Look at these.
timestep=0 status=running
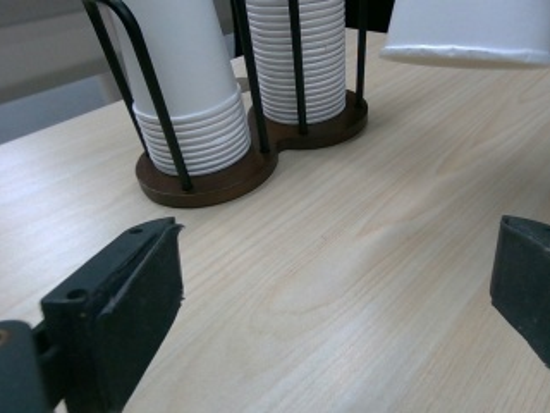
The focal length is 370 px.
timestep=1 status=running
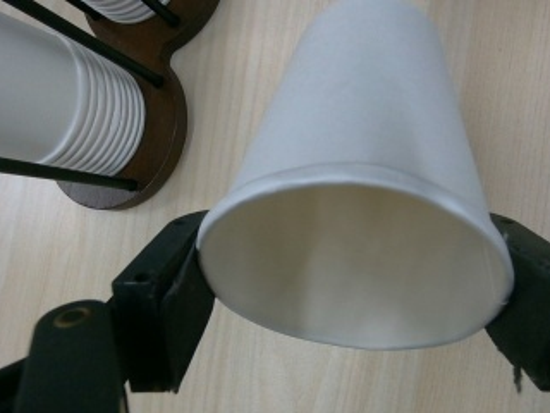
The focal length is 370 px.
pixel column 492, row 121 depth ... 16.8 cm.
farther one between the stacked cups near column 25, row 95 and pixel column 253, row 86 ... Pixel column 253, row 86.
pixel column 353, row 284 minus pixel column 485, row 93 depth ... -8.1 cm.
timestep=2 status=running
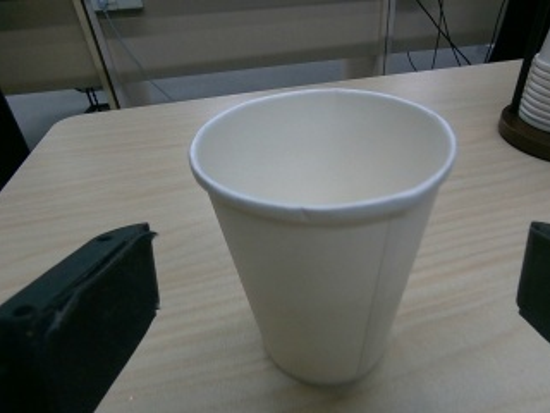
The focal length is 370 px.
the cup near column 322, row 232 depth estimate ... 8.5 cm.
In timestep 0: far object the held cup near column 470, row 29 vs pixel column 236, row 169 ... Pixel column 236, row 169.
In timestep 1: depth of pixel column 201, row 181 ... 22.7 cm.
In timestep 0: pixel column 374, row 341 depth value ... 16.2 cm.
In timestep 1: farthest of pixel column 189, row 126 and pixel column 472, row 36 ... Pixel column 189, row 126.
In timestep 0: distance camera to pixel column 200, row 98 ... 23.6 cm.
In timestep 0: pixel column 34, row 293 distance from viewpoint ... 21.4 cm.
